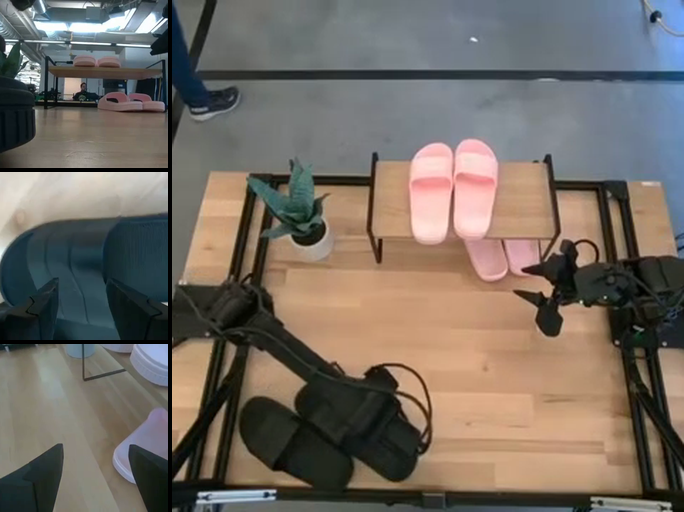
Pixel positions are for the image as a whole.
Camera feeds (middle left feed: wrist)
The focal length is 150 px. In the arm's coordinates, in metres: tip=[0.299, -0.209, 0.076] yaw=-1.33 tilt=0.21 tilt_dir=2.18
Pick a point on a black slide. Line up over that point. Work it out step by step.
Black slide: at (73, 260)
Going straight down, the gripper lands at: (81, 273)
Error right in the picture ≈ -0.008 m
Error up in the picture ≈ 0.009 m
Picture right, in the arm's axes = (cos(yaw), sin(yaw)) = (cos(-1.33), sin(-1.33)) = (0.238, -0.971)
Picture up, in the arm's axes = (-sin(yaw), cos(yaw)) = (0.971, 0.238)
Move = error right * picture right + error up * picture up = -0.008 * (0.238, -0.971) + 0.009 * (0.971, 0.238) = (0.007, 0.010) m
Goal = tip + move = (0.299, -0.209) + (0.007, 0.010) = (0.306, -0.199) m
Length of the move = sqrt(0.007^2 + 0.010^2) = 0.012 m
Lined up already (within 0.02 m)? 0.012 < 0.02, so yes
